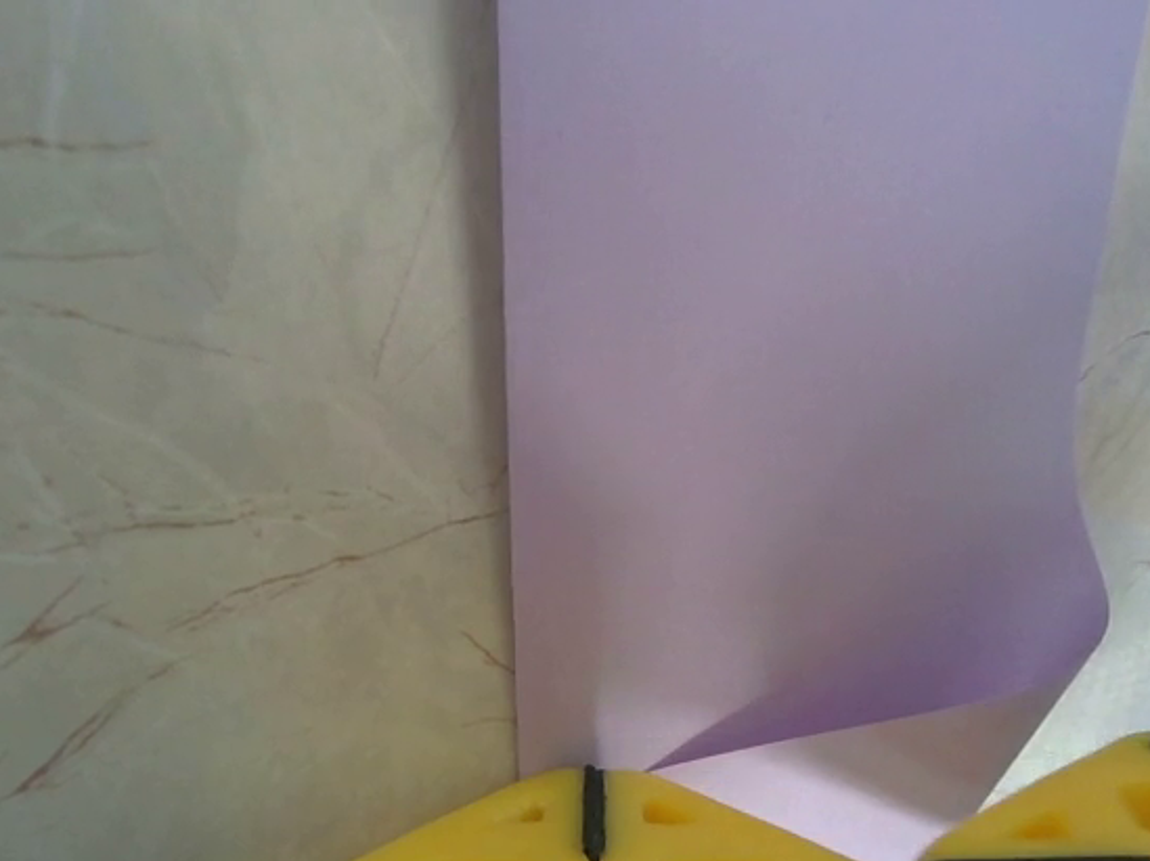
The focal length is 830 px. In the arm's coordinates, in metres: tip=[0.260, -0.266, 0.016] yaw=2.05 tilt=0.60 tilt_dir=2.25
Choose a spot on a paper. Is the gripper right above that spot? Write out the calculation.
Paper: pixel (805, 229)
Spot straight below the gripper: (582, 804)
Error right in the image ≈ 0.028 m
Error up in the image ≈ 0.062 m
Image right, in the arm's axes = (cos(yaw), sin(yaw)) = (cos(2.05), sin(2.05)) = (-0.461, 0.887)
Image up, in the arm's axes = (-sin(yaw), cos(yaw)) = (-0.887, -0.461)
Move = error right × image right + error up × image up = 0.028 × (-0.461, 0.887) + 0.062 × (-0.887, -0.461) = (-0.068, -0.004) m
Target = tip + move = (0.260, -0.266) + (-0.068, -0.004) = (0.192, -0.270) m
Length of the move = √((-0.068)² + (-0.004)²) = 0.068 m
Lined up (within 0.02 m)? 0.068 ≥ 0.02, so no
